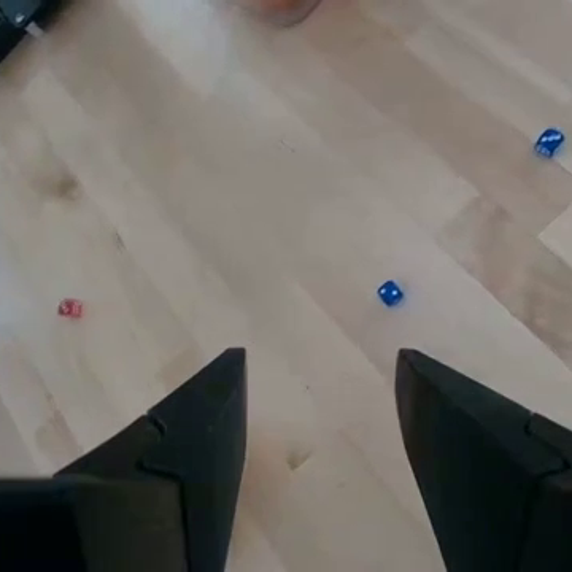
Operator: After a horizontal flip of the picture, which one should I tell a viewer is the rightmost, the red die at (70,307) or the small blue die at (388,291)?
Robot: the red die
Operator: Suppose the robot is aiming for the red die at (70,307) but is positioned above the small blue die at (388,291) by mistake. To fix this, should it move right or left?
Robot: left
